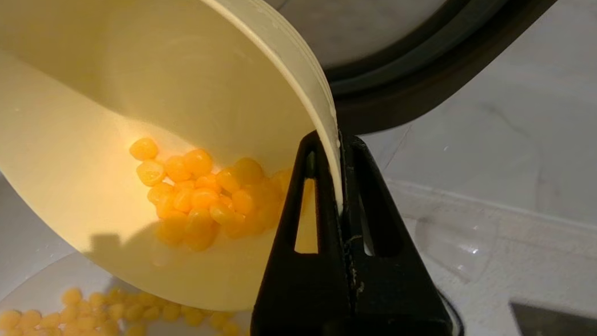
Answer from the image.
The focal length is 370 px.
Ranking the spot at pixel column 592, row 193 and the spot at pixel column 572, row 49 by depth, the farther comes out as the spot at pixel column 592, row 193.
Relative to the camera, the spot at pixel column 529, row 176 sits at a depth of 419mm.
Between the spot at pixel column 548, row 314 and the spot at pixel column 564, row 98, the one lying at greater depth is the spot at pixel column 548, row 314.
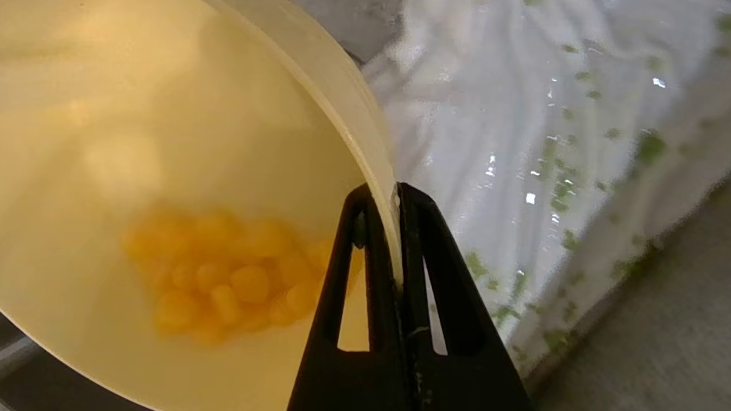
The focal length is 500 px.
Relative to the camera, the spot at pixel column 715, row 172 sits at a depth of 322mm.
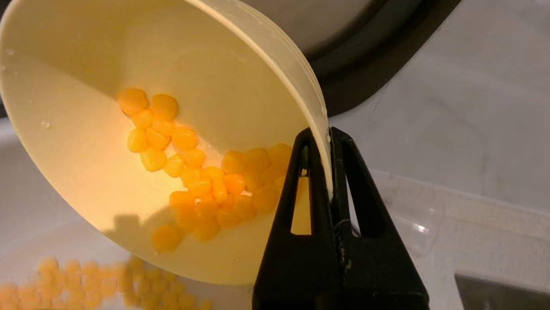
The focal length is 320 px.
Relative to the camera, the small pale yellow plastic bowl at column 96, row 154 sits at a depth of 170mm.
